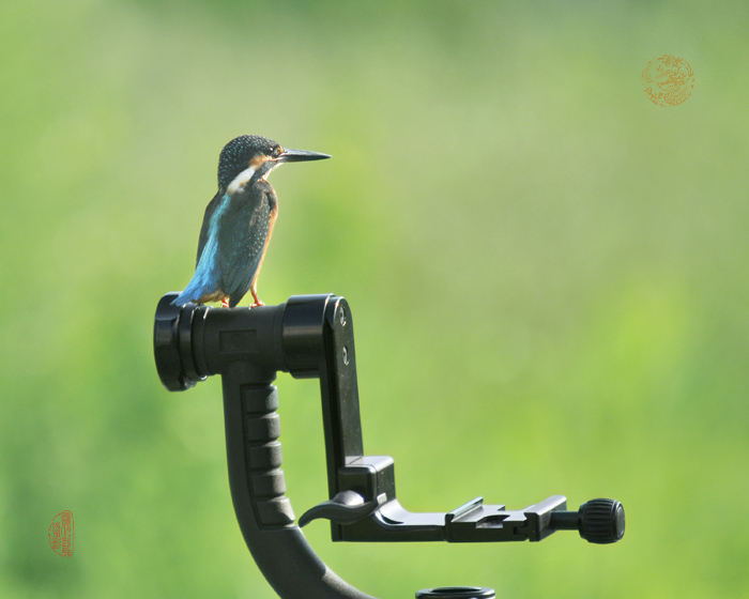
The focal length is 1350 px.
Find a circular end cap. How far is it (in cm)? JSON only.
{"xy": [169, 346], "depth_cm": 88.8}
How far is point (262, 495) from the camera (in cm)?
88.7
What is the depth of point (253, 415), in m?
0.889
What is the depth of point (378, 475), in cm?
86.1
